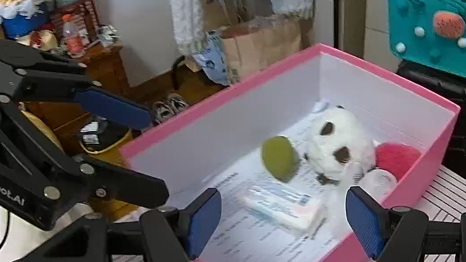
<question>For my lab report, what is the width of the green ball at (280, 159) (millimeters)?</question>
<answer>~42mm</answer>
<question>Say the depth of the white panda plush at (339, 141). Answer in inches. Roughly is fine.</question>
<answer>~14in</answer>
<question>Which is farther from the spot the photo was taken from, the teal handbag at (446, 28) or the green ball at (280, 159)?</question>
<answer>The teal handbag</answer>
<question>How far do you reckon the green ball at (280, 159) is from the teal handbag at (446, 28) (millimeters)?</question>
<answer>~583mm</answer>
